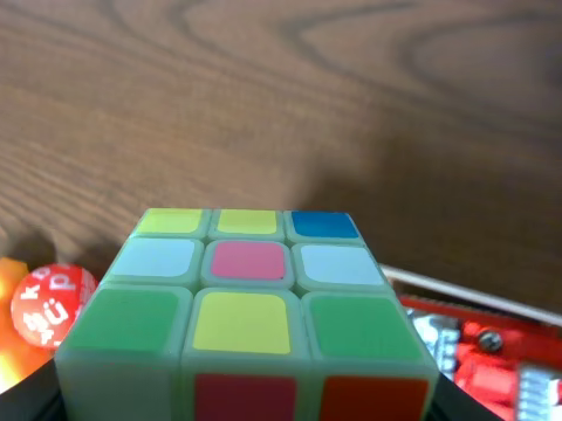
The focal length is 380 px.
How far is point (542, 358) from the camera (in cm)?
17.8
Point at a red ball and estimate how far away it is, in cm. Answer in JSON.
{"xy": [54, 291], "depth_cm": 26.7}
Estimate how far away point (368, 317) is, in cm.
6.7
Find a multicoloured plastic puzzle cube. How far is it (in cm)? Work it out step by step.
Location: (241, 326)
Edges: (82, 315), (404, 315)
Apparent size = 404 − 82 = 322 px
Real size ≈ 5.7 cm
Distance = focal length × real size / apparent size = 380 × 5.7 / 322 = 6.7 cm
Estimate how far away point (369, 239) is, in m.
0.266
